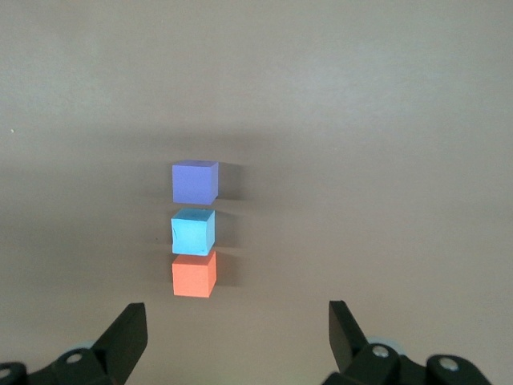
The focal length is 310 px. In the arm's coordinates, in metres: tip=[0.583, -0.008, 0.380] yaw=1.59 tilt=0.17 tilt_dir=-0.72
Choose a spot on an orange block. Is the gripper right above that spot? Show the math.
Orange block: pixel (195, 274)
Going straight down, the gripper lands at: (275, 176)
Error right in the image ≈ -0.132 m
Error up in the image ≈ -0.161 m
Image right, in the arm's axes = (cos(yaw), sin(yaw)) = (cos(1.59), sin(1.59)) = (-0.019, 1.000)
Image up, in the arm's axes = (-sin(yaw), cos(yaw)) = (-1.000, -0.019)
Move = error right * image right + error up * image up = -0.132 * (-0.019, 1.000) + (-0.161) * (-1.000, -0.019) = (0.164, -0.129) m
Goal = tip + move = (0.583, -0.008) + (0.164, -0.129) = (0.747, -0.137) m
Length of the move = sqrt(0.164^2 + (-0.129)^2) = 0.209 m
Lined up (within 0.02 m)? 0.209 >= 0.02, so no
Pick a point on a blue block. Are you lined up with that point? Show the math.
Blue block: pixel (193, 224)
Going straight down, the gripper lands at: (275, 176)
Error right in the image ≈ -0.128 m
Error up in the image ≈ -0.072 m
Image right, in the arm's axes = (cos(yaw), sin(yaw)) = (cos(1.59), sin(1.59)) = (-0.019, 1.000)
Image up, in the arm's axes = (-sin(yaw), cos(yaw)) = (-1.000, -0.019)
Move = error right * image right + error up * image up = -0.128 * (-0.019, 1.000) + (-0.072) * (-1.000, -0.019) = (0.074, -0.127) m
Goal = tip + move = (0.583, -0.008) + (0.074, -0.127) = (0.657, -0.135) m
Length of the move = sqrt(0.074^2 + (-0.127)^2) = 0.147 m
Lined up (within 0.02 m)? 0.147 >= 0.02, so no
